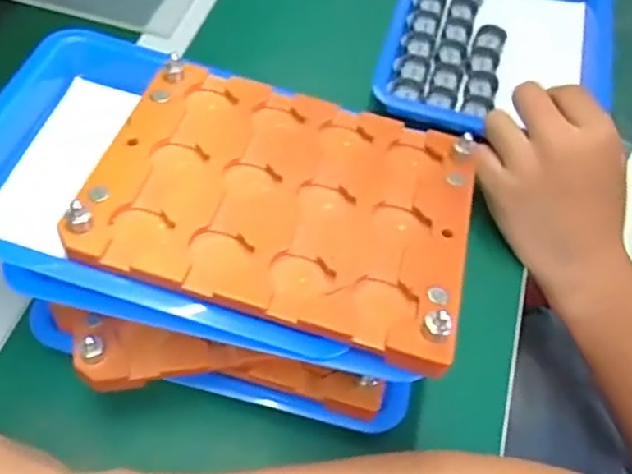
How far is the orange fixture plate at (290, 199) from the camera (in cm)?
31.9
